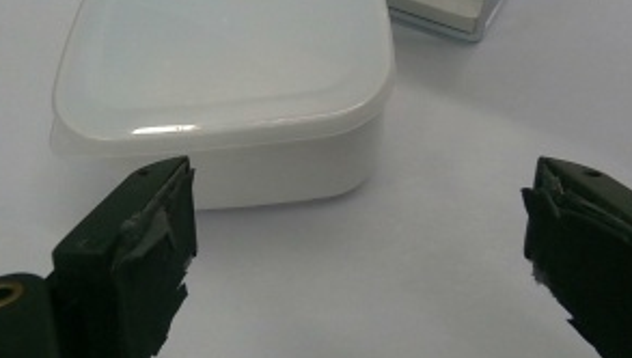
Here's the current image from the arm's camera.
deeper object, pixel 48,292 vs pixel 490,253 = Pixel 490,253
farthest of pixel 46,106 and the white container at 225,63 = Pixel 46,106
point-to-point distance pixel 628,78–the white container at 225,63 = 20.2 centimetres
